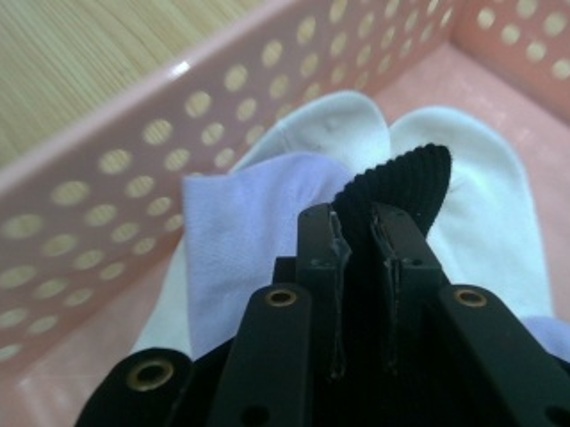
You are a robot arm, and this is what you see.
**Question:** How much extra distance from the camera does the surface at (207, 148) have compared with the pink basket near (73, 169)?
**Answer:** 0.030 m

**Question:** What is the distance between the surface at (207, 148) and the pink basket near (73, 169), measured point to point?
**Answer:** 0.044 m

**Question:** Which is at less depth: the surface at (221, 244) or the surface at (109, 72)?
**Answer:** the surface at (221, 244)

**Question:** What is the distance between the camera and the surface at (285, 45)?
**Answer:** 0.130 m

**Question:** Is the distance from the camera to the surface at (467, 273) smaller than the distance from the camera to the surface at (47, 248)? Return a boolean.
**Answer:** false

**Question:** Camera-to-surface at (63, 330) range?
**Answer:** 0.160 m

